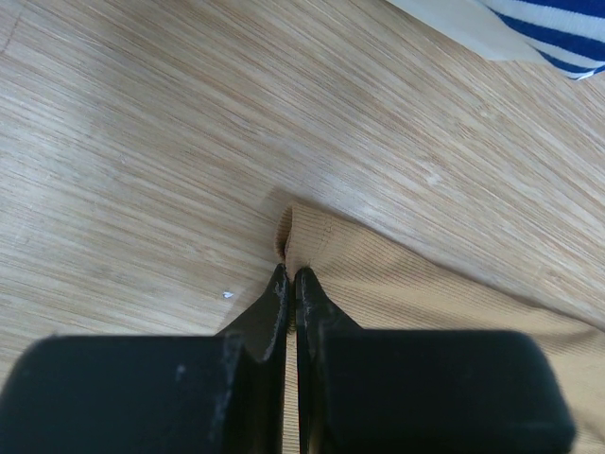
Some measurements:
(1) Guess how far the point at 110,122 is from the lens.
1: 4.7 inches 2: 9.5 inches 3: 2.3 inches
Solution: 1: 4.7 inches
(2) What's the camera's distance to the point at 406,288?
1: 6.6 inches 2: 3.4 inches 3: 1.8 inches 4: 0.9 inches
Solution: 1: 6.6 inches
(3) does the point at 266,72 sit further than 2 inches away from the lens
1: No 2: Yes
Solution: 2: Yes
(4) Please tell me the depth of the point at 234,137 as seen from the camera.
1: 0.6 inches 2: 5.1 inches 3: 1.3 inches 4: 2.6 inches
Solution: 2: 5.1 inches
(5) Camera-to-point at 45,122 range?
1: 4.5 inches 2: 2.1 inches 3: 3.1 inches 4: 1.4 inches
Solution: 1: 4.5 inches
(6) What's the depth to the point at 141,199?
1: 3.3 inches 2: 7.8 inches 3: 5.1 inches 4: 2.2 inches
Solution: 3: 5.1 inches
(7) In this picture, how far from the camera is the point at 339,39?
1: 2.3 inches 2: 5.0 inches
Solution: 2: 5.0 inches
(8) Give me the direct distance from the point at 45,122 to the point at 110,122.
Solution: 0.7 inches
